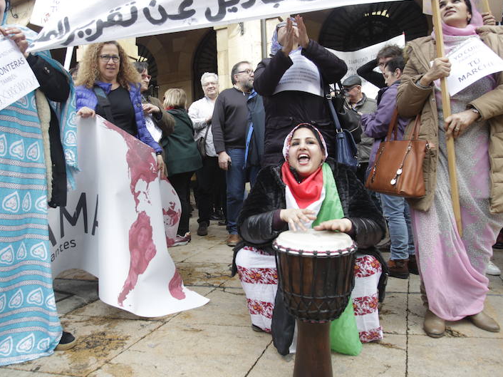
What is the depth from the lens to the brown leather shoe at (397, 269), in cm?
372.5
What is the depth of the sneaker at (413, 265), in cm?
390.2
